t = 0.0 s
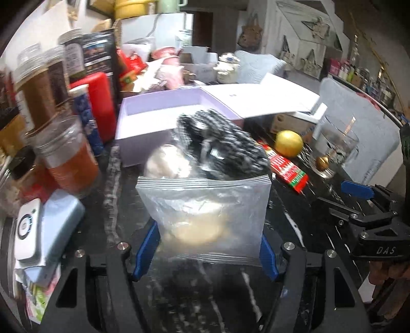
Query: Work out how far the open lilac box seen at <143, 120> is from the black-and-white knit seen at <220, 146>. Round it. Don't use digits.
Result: twenty-eight centimetres
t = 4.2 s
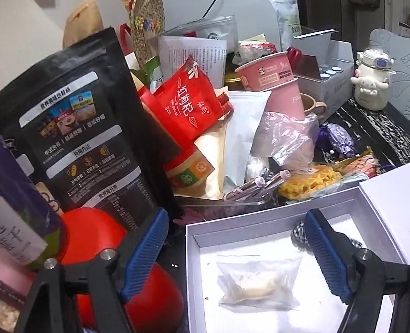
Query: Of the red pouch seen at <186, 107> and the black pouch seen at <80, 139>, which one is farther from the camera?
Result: the red pouch
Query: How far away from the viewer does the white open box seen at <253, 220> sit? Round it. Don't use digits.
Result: twenty-four centimetres
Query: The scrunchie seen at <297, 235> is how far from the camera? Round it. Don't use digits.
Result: twenty-four centimetres
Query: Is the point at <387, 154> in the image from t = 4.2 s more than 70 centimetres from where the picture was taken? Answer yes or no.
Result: no
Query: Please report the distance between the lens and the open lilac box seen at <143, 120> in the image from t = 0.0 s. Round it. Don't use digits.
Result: thirty-six centimetres
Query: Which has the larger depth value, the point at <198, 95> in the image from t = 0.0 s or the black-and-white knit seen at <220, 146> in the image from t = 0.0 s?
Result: the point at <198, 95> in the image from t = 0.0 s
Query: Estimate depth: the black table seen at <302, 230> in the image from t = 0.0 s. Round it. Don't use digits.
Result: eighteen centimetres
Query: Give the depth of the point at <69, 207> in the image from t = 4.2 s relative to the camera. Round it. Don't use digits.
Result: eighteen centimetres
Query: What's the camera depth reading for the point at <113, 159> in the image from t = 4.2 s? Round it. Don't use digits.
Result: twenty centimetres
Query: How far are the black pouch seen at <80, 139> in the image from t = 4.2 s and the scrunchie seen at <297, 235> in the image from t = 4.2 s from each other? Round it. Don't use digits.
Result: twenty-six centimetres
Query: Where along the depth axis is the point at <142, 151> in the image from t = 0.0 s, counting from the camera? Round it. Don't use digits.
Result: twenty-four centimetres
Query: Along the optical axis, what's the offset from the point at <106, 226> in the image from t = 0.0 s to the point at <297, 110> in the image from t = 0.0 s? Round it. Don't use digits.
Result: fourteen centimetres
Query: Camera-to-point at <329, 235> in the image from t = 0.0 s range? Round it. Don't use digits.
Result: seventeen centimetres
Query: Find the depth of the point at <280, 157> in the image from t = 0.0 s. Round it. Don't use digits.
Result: twenty-eight centimetres
